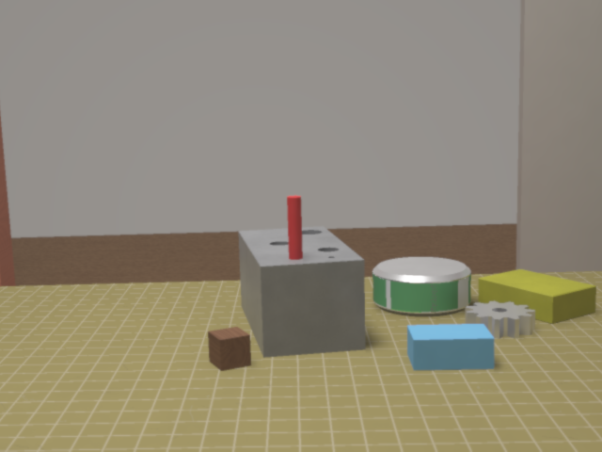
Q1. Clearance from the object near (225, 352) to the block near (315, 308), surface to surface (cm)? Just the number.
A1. 1.5

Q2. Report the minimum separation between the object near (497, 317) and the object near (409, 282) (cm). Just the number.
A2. 2.2

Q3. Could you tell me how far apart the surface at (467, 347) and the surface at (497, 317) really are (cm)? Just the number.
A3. 8.1

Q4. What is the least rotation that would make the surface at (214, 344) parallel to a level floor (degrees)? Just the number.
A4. 89

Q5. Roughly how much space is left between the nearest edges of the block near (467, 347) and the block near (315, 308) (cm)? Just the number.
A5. 3.3

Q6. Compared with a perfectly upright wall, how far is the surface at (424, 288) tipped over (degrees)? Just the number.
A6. 0

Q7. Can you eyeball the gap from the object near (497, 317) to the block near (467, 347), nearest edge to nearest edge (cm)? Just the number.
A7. 3.8

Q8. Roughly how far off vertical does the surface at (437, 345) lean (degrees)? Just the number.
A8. 0

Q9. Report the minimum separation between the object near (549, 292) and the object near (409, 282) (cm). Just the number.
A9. 0.7

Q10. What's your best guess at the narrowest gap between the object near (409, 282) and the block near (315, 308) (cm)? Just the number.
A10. 3.7

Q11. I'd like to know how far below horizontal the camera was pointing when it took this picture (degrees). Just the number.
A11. 10

